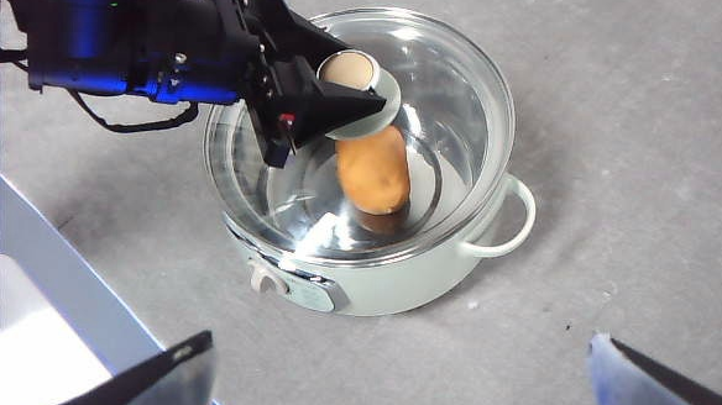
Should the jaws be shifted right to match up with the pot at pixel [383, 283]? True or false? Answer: false
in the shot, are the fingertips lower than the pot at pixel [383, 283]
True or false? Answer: true
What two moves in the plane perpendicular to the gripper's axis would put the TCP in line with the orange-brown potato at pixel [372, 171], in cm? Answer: 2.5 centimetres to the left; 4.2 centimetres down
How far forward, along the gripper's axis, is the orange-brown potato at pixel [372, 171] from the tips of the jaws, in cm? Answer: 33.3 centimetres
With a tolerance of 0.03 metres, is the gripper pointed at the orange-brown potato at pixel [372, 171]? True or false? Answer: false
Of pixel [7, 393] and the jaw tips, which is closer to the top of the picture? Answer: the jaw tips
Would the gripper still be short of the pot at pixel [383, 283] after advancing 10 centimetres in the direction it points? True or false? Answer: true
